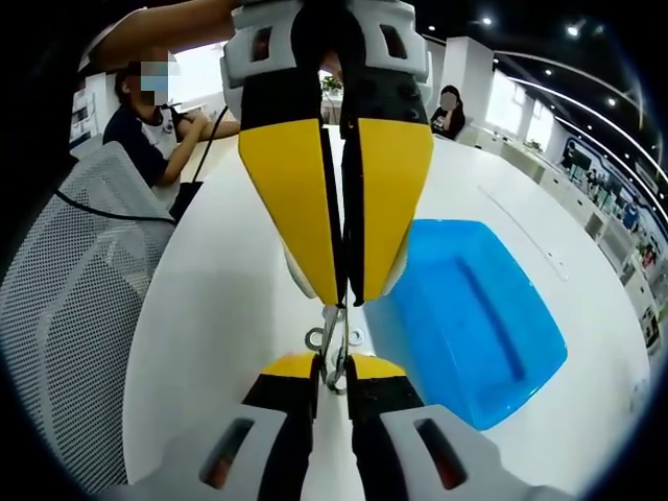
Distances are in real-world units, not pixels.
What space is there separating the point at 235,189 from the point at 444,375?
1.144 feet

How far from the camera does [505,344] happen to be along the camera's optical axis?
0.487ft

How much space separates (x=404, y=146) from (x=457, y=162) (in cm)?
63.6

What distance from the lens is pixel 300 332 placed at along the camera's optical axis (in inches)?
6.23

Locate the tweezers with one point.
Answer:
(336, 344)

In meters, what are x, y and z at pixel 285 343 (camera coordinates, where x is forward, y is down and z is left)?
(0.150, 0.065, 0.038)

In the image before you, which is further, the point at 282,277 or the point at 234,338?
the point at 282,277

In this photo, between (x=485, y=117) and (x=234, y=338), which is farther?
(x=485, y=117)

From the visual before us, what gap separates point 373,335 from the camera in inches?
6.34

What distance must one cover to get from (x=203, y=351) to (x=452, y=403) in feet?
0.57

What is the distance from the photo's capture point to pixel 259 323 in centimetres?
16.0

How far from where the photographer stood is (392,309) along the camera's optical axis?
0.588 feet

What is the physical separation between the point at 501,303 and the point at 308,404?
0.20 meters

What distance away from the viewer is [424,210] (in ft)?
0.99

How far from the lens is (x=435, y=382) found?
0.11m

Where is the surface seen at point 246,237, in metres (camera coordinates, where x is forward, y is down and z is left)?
(0.231, -0.020, 0.100)

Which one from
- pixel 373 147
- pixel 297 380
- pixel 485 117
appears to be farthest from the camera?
pixel 485 117

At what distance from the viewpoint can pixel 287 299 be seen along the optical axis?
0.586ft
